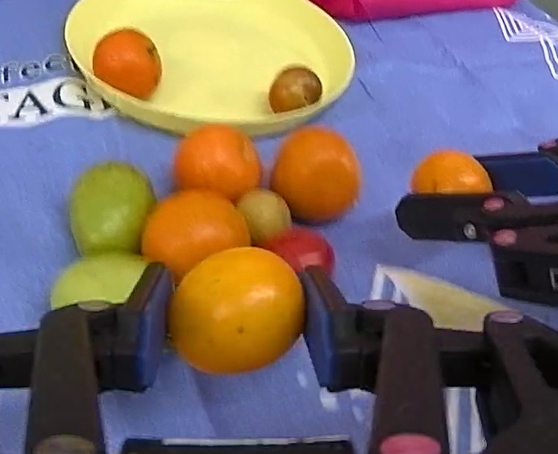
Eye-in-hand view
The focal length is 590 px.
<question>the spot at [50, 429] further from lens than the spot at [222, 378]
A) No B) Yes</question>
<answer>A</answer>
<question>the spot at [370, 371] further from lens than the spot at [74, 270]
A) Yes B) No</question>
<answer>B</answer>
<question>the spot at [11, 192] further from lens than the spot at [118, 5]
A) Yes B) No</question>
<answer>B</answer>
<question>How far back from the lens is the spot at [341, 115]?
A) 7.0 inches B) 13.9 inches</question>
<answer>B</answer>
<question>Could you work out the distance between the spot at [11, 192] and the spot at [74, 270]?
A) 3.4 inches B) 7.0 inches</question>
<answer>A</answer>
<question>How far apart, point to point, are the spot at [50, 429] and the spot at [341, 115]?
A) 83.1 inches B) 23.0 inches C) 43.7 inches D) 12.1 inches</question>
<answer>D</answer>
